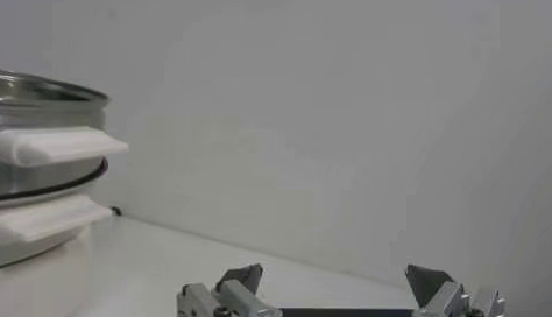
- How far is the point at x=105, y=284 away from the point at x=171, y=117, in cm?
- The Euclidean distance from the point at x=105, y=284 to the point at x=171, y=117 measures 27.6 centimeters.
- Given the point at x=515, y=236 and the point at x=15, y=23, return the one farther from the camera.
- Of the point at x=515, y=236 and the point at x=15, y=23, the one farther from the camera is the point at x=15, y=23.
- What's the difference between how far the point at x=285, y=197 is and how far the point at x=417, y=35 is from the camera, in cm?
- Compared with the point at x=417, y=35, the point at x=285, y=197 is farther from the lens by 8.5 centimeters.
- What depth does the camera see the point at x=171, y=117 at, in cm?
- The point at x=171, y=117 is at a depth of 63.6 centimeters.
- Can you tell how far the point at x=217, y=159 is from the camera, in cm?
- The photo places the point at x=217, y=159 at a depth of 62.1 centimeters.
